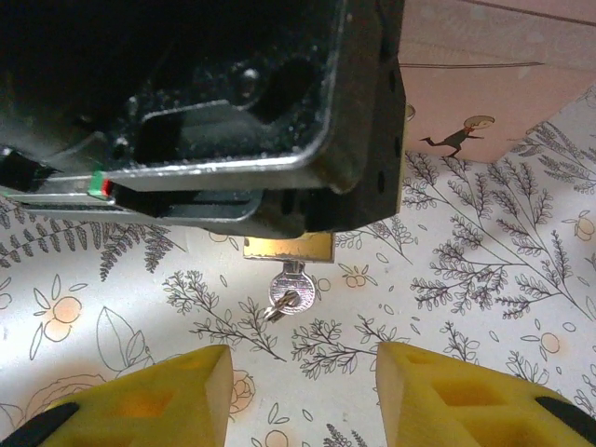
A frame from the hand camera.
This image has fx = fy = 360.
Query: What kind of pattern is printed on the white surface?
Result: flowers and leafy sprigs
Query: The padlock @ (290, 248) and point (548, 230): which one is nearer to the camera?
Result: the padlock @ (290, 248)
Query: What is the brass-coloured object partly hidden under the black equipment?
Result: a padlock
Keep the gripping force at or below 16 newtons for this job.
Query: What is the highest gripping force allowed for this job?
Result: The highest gripping force allowed is 16 newtons.
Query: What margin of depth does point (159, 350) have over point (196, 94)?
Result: 9.8cm
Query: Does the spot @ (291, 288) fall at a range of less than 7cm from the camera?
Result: no
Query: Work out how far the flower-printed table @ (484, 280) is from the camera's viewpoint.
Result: 17.3cm
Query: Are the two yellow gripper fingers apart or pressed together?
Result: apart
